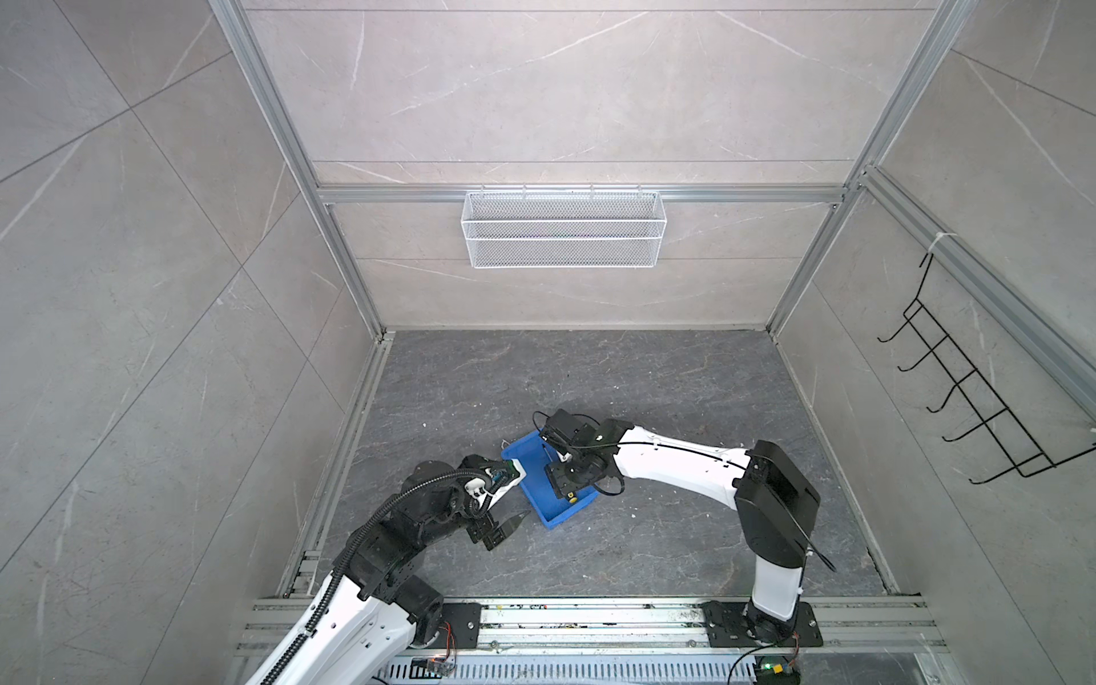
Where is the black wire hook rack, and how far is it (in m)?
(995, 416), 0.640 m
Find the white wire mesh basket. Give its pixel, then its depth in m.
(617, 234), 0.959 m
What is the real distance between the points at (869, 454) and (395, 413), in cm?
111.3
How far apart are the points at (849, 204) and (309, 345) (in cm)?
126.1
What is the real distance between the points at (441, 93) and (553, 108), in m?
0.21
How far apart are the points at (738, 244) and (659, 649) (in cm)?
91.7
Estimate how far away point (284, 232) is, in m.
0.86
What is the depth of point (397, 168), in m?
0.91
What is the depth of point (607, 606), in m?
0.78
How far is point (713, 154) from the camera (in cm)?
88.9
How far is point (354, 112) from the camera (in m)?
0.82
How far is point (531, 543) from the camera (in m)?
0.85
